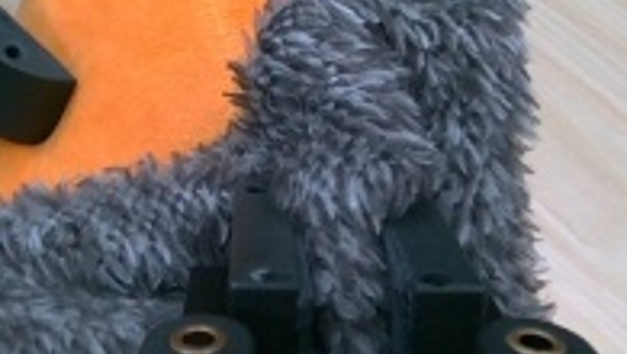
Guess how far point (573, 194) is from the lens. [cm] 24.4 centimeters or so.
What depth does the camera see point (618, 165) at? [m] 0.254 meters or so.
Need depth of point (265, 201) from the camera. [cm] The camera is 9.0 centimeters from point (265, 201).
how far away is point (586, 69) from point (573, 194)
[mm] Looks like 72 millimeters.
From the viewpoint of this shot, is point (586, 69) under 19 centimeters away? Nope
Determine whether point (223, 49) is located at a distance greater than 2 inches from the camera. Yep
